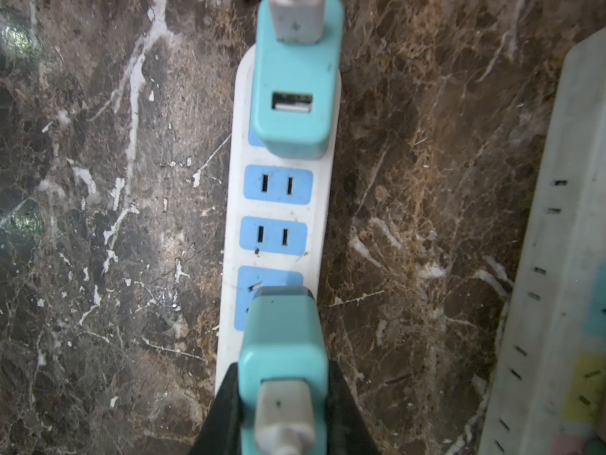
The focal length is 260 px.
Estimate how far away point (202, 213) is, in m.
0.162
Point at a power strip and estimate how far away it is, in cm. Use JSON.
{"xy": [277, 189], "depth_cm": 12.7}
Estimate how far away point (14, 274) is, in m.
0.180
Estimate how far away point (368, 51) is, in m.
0.142
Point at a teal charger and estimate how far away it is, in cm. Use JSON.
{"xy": [295, 71], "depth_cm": 7.6}
